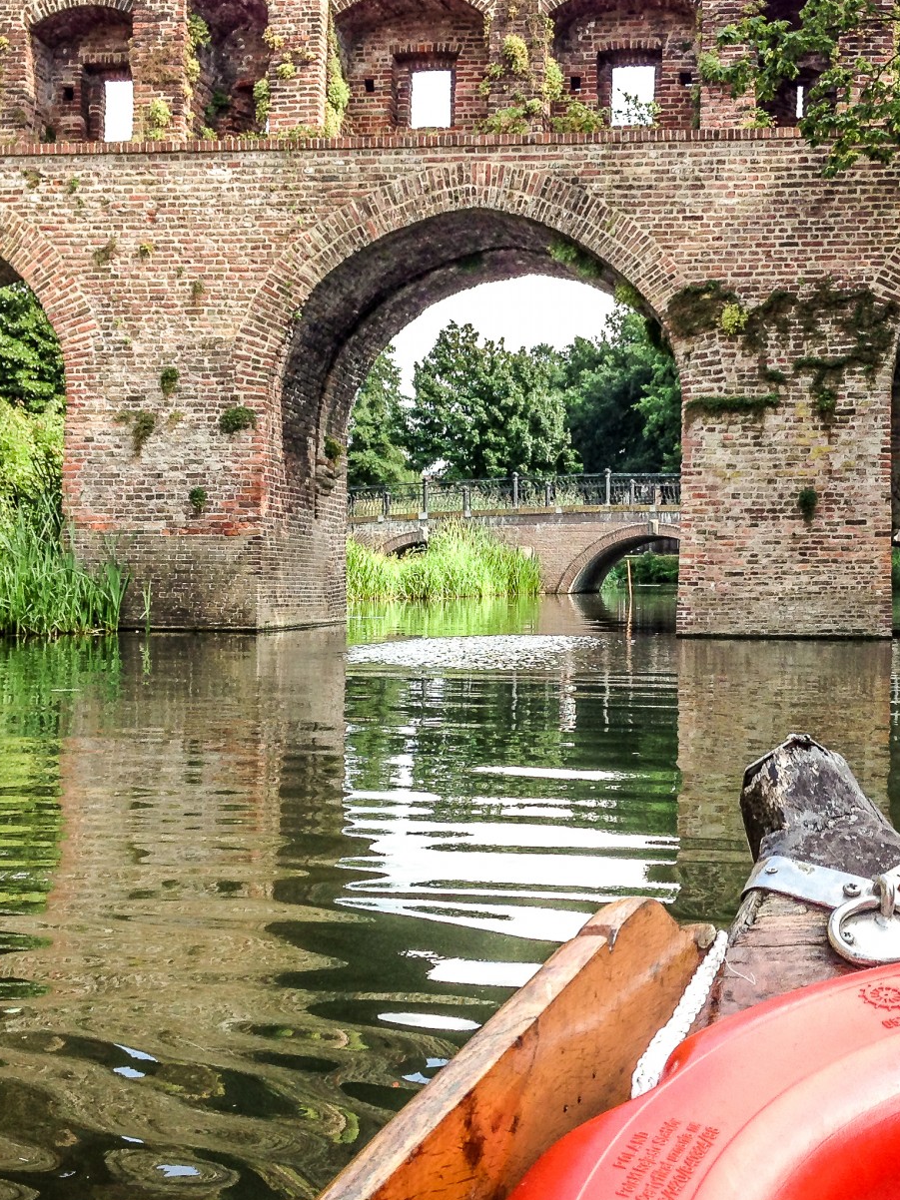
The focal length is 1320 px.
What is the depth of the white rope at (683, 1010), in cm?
177.1
